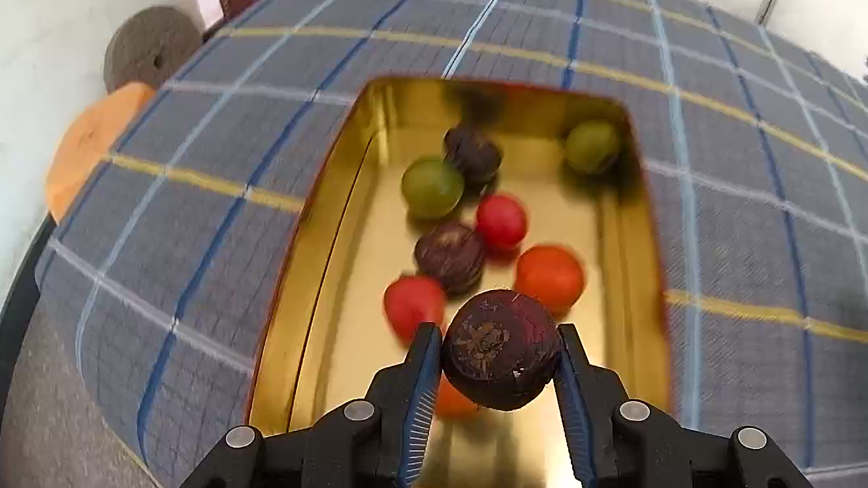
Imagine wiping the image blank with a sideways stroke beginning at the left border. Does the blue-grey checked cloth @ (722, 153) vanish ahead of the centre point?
no
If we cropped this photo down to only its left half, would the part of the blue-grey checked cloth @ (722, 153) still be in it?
no
